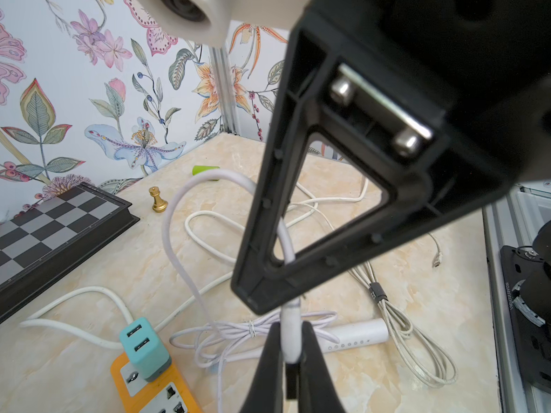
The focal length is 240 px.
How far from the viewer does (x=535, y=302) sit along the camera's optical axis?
265mm

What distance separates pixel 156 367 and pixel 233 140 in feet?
1.92

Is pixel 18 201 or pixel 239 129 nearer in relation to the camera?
pixel 18 201

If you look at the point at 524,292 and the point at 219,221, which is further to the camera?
the point at 219,221

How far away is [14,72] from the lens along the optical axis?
40.3 cm

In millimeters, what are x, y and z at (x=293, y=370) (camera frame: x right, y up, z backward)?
(6, -51, -80)

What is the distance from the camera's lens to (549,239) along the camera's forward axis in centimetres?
22.0

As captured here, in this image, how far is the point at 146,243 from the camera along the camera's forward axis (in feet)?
1.43

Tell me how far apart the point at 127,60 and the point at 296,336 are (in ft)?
2.13

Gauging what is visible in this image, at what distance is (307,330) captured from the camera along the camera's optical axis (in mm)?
88

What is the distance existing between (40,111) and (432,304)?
0.70 m

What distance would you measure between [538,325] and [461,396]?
0.441 feet

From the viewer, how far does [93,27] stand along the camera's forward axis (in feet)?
1.53

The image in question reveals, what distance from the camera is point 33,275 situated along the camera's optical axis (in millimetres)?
366

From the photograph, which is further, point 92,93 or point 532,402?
point 92,93

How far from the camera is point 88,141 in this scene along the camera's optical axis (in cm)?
51.3

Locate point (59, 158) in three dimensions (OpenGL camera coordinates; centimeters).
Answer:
(-41.1, 8.7, -48.1)

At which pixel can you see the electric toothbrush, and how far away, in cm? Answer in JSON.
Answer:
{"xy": [359, 332], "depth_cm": 27.1}
